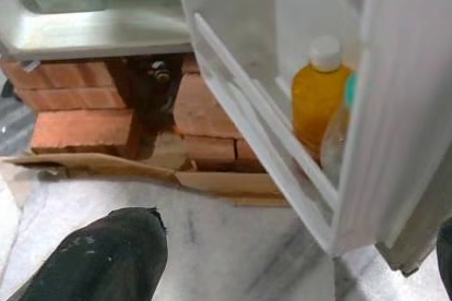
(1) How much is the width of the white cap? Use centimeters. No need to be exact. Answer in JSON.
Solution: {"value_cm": 3}
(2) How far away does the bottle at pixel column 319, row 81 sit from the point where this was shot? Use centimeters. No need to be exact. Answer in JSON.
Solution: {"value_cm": 40}
